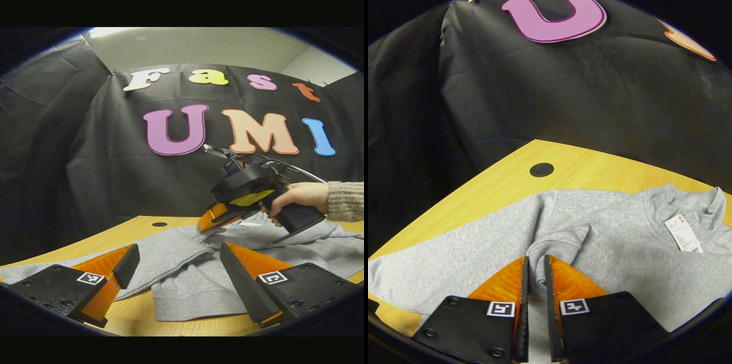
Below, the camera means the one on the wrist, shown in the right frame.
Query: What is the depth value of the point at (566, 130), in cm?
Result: approximately 41.3 centimeters
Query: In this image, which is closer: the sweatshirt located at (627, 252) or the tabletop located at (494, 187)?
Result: the sweatshirt
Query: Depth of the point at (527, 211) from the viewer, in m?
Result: approximately 0.242 meters
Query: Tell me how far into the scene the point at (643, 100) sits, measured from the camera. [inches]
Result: approximately 9.4 inches
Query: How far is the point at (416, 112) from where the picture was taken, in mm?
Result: approximately 427 millimeters
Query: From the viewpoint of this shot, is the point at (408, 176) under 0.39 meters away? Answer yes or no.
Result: no
